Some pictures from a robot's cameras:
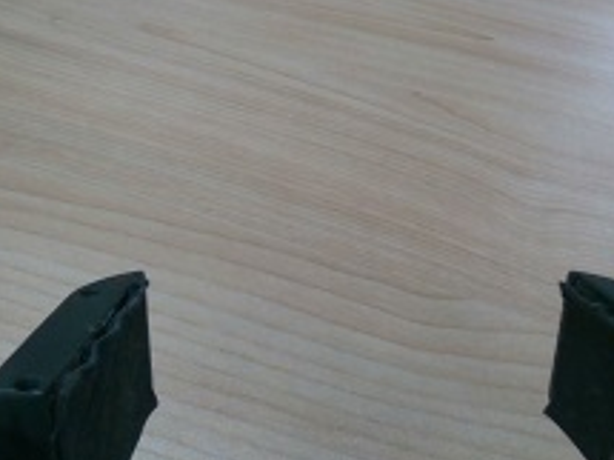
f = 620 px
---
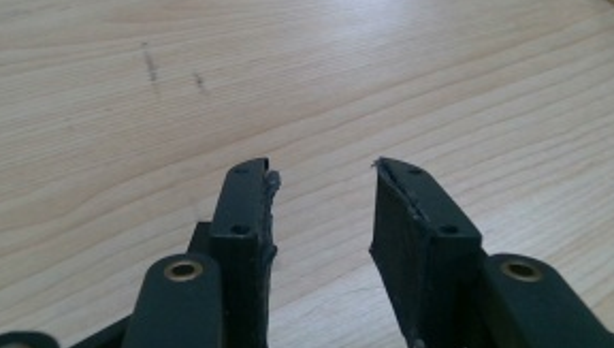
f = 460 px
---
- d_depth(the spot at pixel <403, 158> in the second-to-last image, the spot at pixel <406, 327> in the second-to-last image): 2 in
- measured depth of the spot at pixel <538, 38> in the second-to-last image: 11 in
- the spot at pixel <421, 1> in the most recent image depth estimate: 11 in
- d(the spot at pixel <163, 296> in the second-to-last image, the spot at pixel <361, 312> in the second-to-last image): 2 in
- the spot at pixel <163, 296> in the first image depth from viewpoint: 7 in
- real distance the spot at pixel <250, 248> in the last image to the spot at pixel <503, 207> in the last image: 6 in
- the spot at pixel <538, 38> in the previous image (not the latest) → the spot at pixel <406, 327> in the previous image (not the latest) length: 7 in
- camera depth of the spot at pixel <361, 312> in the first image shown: 7 in
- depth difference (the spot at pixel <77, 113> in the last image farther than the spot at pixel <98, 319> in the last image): 2 in
